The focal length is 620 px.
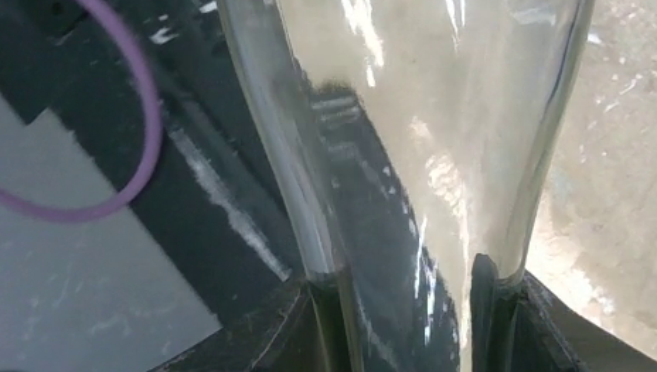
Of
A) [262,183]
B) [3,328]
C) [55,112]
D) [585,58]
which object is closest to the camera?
[585,58]

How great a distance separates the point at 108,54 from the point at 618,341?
0.965 feet

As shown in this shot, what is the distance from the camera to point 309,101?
0.221m

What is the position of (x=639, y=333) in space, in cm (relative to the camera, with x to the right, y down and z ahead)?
(14.8, 7.1, 27.4)

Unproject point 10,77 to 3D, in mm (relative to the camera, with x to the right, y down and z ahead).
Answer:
(-163, -56, 346)

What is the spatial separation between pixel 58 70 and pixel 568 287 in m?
0.278

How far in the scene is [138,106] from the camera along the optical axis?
326 mm

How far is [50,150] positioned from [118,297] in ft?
0.281

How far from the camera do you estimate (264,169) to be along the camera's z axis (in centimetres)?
31.5

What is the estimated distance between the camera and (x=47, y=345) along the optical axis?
375mm

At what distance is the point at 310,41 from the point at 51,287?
0.232 metres

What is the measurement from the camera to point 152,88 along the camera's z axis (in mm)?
320

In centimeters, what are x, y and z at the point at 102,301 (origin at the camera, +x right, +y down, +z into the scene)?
(-12.2, 6.4, 35.7)

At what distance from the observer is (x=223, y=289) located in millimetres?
331

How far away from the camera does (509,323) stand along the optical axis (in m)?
0.116

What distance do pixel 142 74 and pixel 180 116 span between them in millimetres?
27

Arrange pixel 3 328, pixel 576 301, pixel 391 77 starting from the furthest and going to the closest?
pixel 3 328 > pixel 576 301 > pixel 391 77

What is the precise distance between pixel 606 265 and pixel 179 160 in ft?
0.711

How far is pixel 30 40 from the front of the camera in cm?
33.9

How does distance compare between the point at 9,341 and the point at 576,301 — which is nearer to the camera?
the point at 576,301

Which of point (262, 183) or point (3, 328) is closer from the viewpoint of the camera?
point (262, 183)

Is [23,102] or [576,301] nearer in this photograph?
[576,301]

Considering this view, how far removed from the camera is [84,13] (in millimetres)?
325
